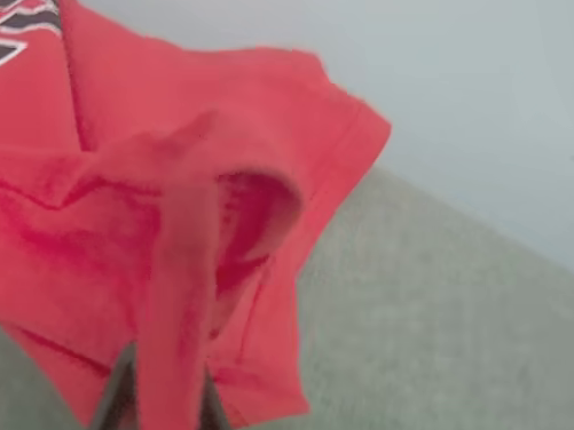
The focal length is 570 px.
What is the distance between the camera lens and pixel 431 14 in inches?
14.31

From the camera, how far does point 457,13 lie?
0.360 metres

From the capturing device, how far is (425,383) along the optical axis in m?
0.234

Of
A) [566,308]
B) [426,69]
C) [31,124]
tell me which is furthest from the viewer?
[426,69]

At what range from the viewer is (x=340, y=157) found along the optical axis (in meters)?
0.264

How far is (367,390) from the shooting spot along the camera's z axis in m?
0.219

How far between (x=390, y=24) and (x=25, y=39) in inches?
8.69

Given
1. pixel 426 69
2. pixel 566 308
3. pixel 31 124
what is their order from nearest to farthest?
pixel 31 124 < pixel 566 308 < pixel 426 69

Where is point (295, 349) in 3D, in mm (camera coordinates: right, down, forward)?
(3, 50, 212)

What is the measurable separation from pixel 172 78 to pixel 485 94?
0.219 m

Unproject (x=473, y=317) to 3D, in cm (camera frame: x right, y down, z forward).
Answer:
(7.8, 4.5, 26.6)

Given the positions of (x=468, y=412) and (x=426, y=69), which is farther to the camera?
(x=426, y=69)

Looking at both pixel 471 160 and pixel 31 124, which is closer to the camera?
pixel 31 124

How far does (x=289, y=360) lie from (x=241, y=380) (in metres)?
0.023

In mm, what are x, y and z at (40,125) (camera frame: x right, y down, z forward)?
(-93, -35, 205)

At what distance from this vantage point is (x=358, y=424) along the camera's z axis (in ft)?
0.686

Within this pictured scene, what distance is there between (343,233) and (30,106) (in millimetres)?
142

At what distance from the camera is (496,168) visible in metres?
0.444

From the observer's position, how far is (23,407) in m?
0.157

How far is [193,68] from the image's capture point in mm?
270

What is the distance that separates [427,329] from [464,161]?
221 mm

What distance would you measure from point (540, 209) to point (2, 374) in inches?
16.04
